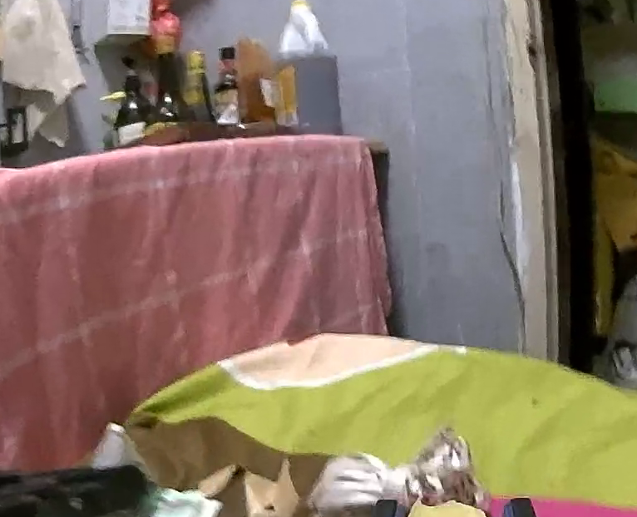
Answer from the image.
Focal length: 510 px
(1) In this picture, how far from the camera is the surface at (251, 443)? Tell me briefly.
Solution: Measured from the camera, the surface at (251, 443) is 347 mm away.
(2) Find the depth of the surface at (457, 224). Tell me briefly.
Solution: The surface at (457, 224) has a depth from the camera of 784 mm.
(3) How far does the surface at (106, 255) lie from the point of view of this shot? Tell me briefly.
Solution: From where the picture was taken, the surface at (106, 255) is about 424 mm away.
